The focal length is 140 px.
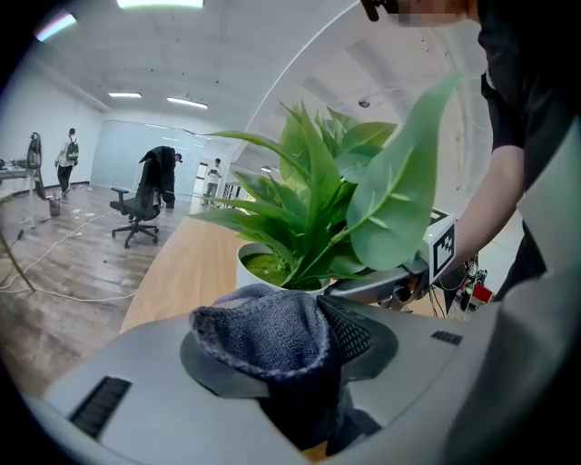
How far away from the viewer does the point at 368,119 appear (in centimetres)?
267.0

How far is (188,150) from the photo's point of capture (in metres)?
3.472

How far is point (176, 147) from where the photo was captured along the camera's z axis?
3.205 m

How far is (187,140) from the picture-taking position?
3.354 metres

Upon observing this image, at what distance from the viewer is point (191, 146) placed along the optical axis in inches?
137.56

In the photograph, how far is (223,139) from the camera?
4.067 meters
